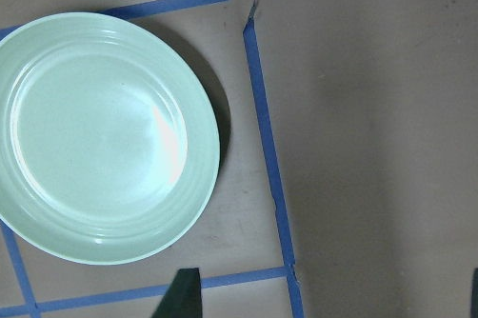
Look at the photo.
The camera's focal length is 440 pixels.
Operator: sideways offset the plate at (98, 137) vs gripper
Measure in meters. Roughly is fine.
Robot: left: 0.17 metres
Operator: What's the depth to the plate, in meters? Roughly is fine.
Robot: about 0.36 metres
